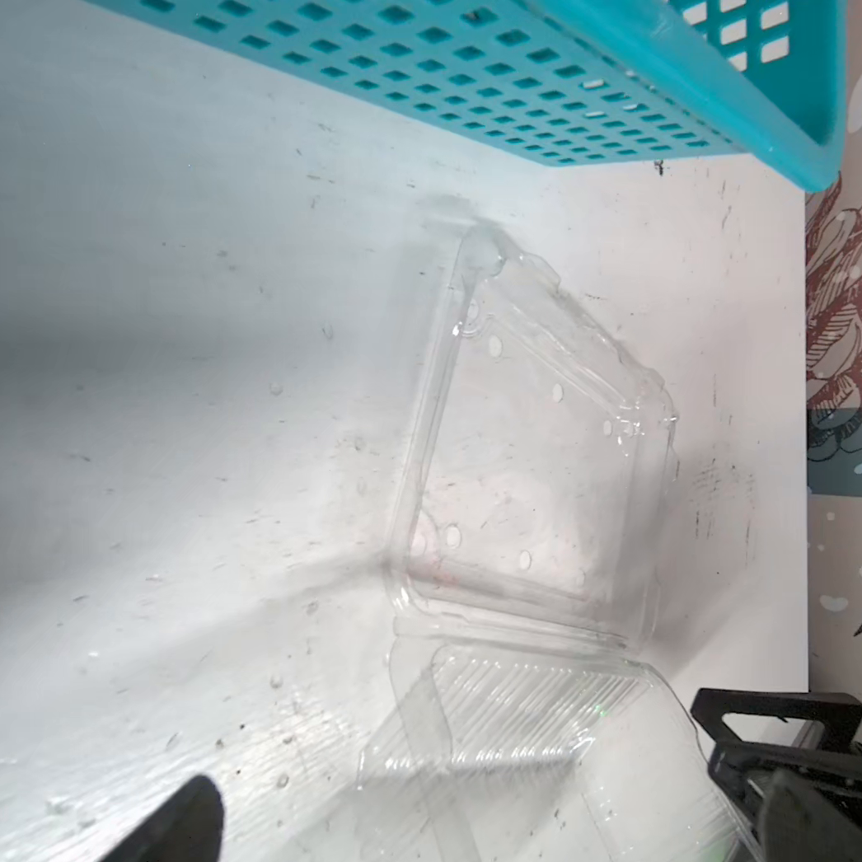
How would the gripper need to translate, in its own coordinates, for its tips to touch the container at (560, 853)?
Approximately 1.4 in to the right, 7.3 in down and 4.1 in forward.
If the gripper were to line up with the teal perforated basket at (566, 80), would it shift left or right?
Right, as far as I can tell.
The teal perforated basket at (566, 80): how far in front of the fingers, along the direction the hand points?
4.2 in along the approach axis.
